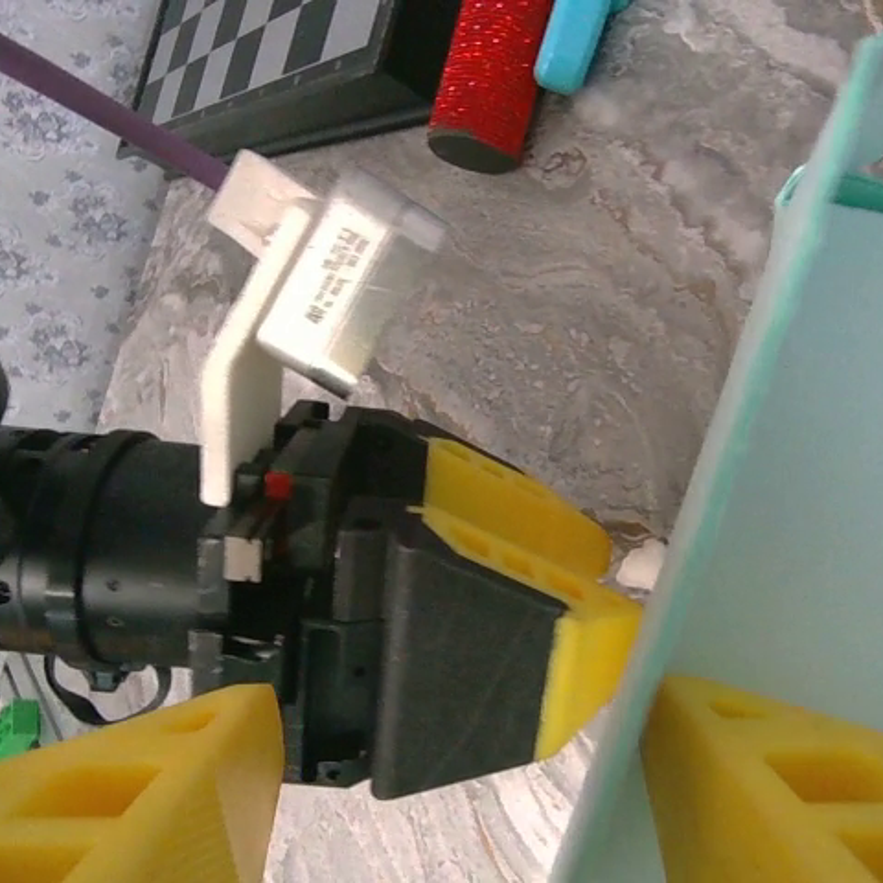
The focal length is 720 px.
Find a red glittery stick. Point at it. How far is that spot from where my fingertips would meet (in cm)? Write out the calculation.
Where the fingertips would meet: at (461, 714), depth ≈ 9.3 cm
Red glittery stick: at (484, 102), depth ≈ 27.6 cm
Ahead = object depth − fingertip depth = 27.6 − 9.3 = 18.3 cm
Right of the fingertips ≈ 1.1 cm
Down from the fingertips ≈ -16.7 cm
Total distance = √(ahead² + right² + down²) = √(18.3² + 1.1² + (-16.7)²) = 24.8 cm
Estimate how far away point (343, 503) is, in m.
0.17
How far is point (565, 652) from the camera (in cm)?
14.5
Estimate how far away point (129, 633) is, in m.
0.16
